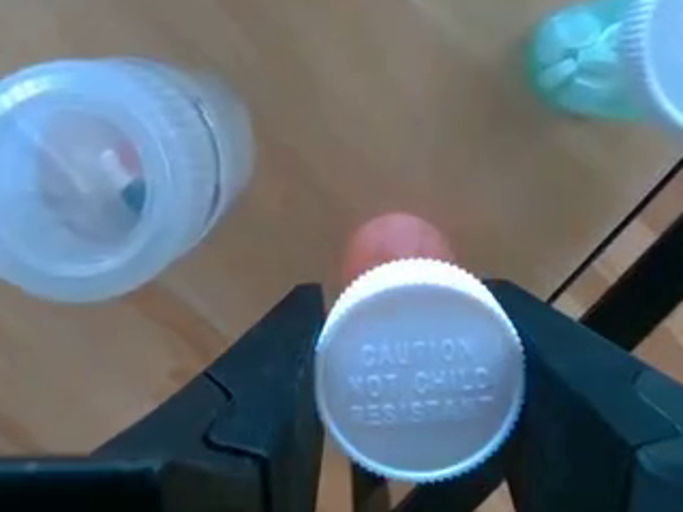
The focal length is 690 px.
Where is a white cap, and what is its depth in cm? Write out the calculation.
Position in the image: (418, 350)
Endpoints: (419, 260), (419, 480)
Apparent span = 480 − 260 = 220 px
Real span ≈ 2.7 cm
Depth = focal length × real span / apparent span = 690 × 2.7 / 220 = 8.5 cm
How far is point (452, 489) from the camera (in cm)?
12.5
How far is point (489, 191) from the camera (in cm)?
15.1
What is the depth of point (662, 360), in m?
0.321
